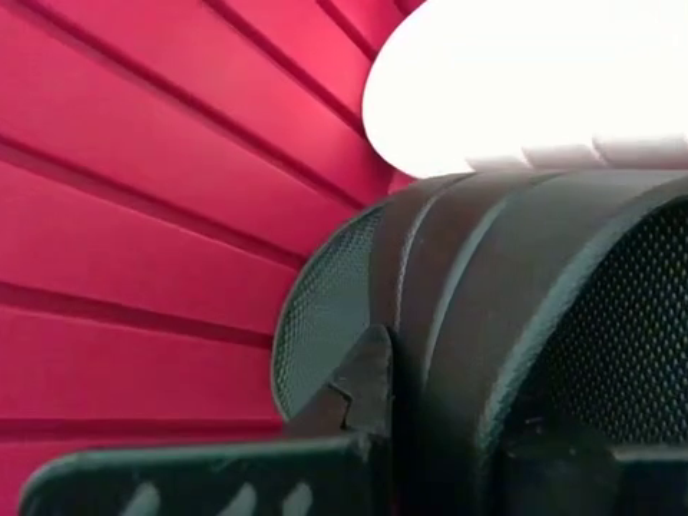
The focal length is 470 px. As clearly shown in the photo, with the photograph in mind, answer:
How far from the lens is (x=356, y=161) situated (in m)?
0.196

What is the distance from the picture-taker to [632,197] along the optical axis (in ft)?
0.217

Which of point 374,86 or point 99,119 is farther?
point 374,86

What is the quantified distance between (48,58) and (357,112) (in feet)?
0.358

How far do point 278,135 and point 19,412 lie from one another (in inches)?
4.46

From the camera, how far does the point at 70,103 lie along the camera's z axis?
0.404ft

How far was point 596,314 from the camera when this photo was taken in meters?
0.108

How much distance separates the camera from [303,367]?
0.148 metres

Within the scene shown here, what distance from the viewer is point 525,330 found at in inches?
2.49

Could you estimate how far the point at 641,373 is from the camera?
106 mm

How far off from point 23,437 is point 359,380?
97 mm

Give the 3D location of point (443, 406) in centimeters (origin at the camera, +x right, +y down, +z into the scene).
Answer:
(1.6, 2.4, 7.3)

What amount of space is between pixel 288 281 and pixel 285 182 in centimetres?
3.7

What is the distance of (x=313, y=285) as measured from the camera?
5.77 inches

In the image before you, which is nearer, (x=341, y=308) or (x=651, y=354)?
(x=651, y=354)

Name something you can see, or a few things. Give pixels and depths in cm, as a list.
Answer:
- black slide (592, 344): 10.9 cm

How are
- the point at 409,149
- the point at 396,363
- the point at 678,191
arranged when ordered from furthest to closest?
1. the point at 409,149
2. the point at 396,363
3. the point at 678,191

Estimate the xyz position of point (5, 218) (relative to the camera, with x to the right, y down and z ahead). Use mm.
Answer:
(-81, -9, 114)
